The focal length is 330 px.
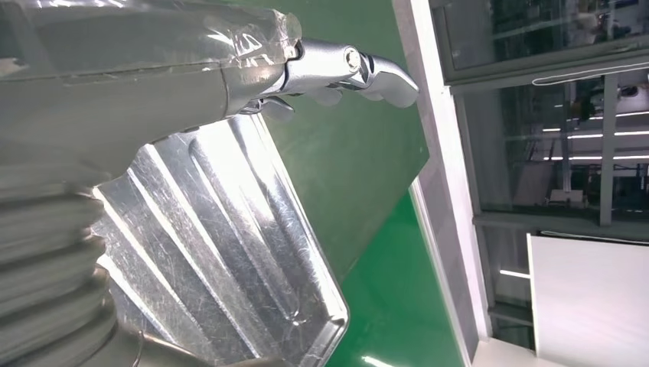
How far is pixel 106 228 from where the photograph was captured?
0.688 ft
